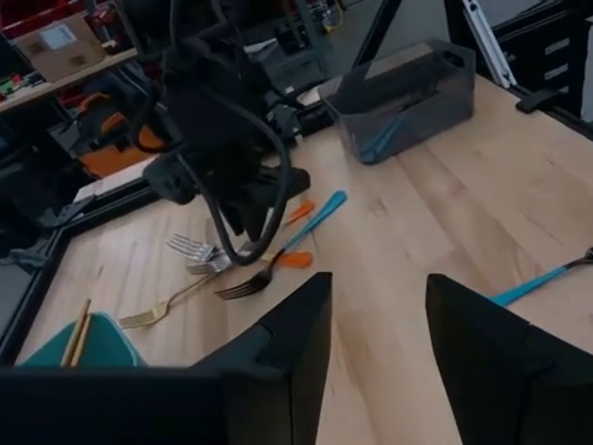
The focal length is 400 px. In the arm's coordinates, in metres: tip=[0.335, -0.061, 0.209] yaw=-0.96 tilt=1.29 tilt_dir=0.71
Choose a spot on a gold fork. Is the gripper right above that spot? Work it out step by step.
Gold fork: at (163, 308)
Spot straight below the gripper: below the picture
Gap right in the picture ≈ -0.299 m
Gap up in the picture ≈ 0.232 m
Picture right, in the arm's axes = (cos(yaw), sin(yaw)) = (cos(-0.96), sin(-0.96)) = (0.574, -0.819)
Picture up, in the arm's axes = (-sin(yaw), cos(yaw)) = (0.819, 0.574)
Move = gap right × picture right + gap up × picture up = -0.299 × (0.574, -0.819) + 0.232 × (0.819, 0.574) = (0.018, 0.378) m
Goal = tip + move = (0.335, -0.061) + (0.018, 0.378) = (0.353, 0.317) m
Distance to move = √(0.018² + 0.378²) = 0.378 m
Lined up (within 0.02 m)? 0.378 ≥ 0.02, so no
